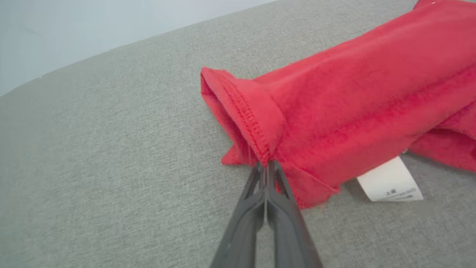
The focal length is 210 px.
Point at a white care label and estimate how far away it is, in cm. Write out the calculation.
Location: (390, 181)
Edges: (369, 199), (412, 176)
Size in pixels = √((412 - 369)² + (199 - 176)²) = 49 px
True size ≈ 2.7 cm
Distance = focal length · true size / size in pixels = 210 · 2.7 / 49 = 11.6 cm
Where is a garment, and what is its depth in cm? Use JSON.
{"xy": [377, 89], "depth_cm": 12.3}
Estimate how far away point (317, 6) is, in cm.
26.8
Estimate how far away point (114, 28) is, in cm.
41.2
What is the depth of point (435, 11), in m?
0.158
